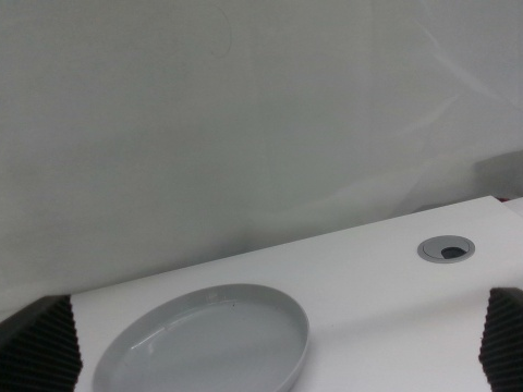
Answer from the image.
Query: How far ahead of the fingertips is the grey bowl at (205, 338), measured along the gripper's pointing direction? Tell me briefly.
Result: 0.286 m ahead.
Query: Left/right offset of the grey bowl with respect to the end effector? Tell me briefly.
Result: About 0.062 m to the left.
